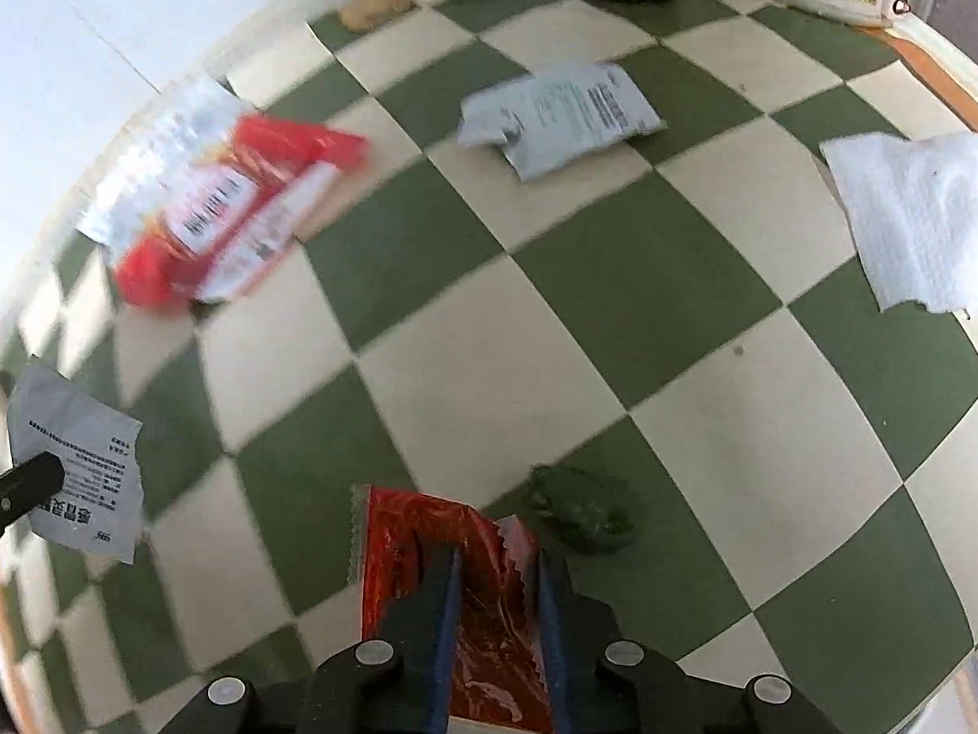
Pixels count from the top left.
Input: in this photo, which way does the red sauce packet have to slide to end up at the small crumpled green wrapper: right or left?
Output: Right.
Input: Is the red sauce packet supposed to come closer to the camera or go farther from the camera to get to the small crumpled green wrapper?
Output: Farther.
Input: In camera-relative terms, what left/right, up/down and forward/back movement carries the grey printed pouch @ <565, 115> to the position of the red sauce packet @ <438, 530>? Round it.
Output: Left: 5cm, then down: 18cm, then back: 9cm.
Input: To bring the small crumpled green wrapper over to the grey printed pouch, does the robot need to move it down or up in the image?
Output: Up.
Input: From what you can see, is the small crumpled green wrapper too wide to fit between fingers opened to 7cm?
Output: Nope.
